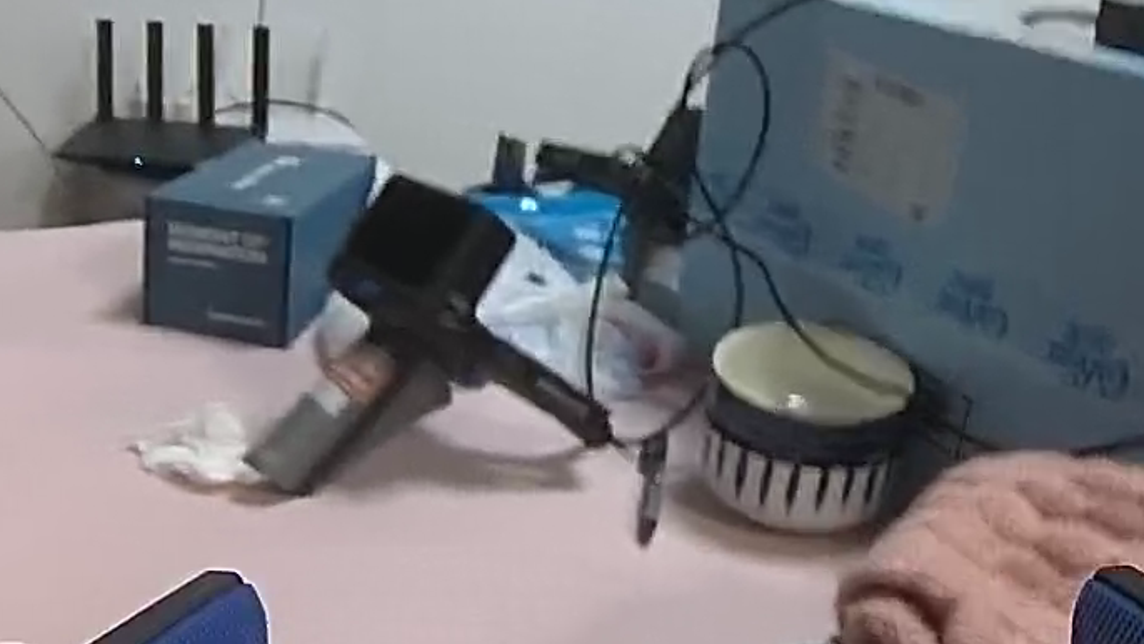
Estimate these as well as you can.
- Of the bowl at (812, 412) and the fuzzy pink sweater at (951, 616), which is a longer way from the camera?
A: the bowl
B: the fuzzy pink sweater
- A
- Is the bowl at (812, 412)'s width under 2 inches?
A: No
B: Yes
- A
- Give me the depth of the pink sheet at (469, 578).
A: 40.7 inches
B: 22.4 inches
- B
